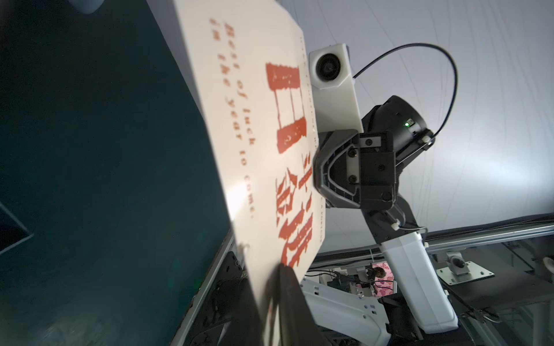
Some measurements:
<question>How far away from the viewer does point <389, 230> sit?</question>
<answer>0.280 m or so.</answer>
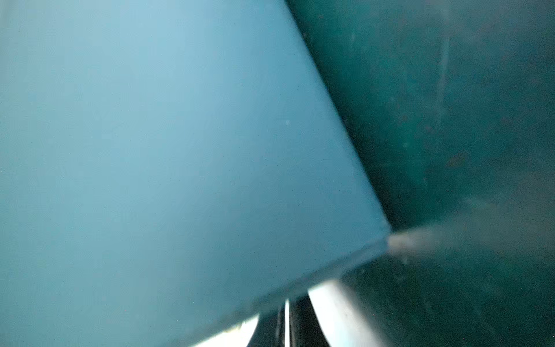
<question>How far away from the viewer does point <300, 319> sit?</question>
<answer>0.065 m or so.</answer>
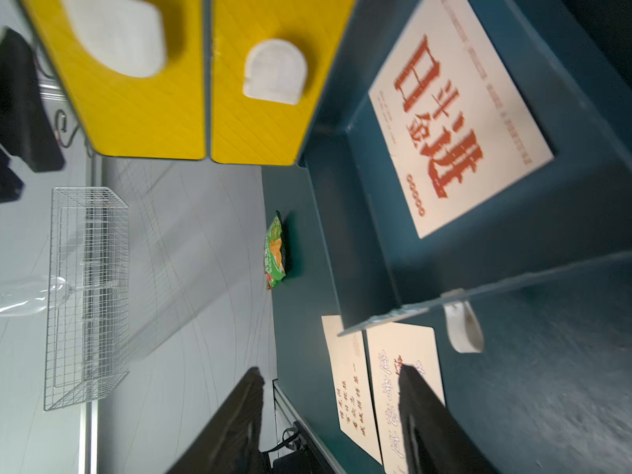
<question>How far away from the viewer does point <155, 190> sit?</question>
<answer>0.700 m or so.</answer>
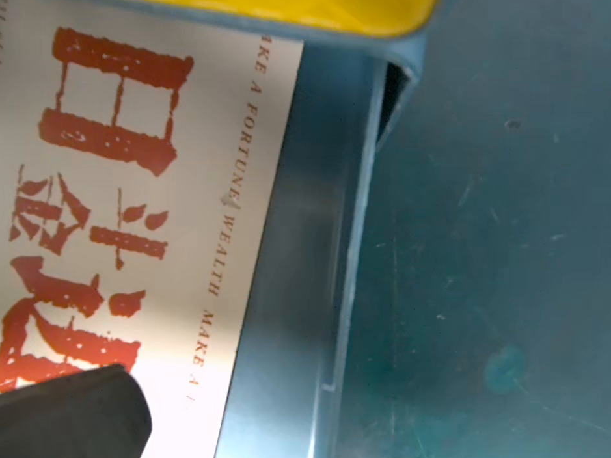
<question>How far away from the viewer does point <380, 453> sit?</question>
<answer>0.138 m or so.</answer>
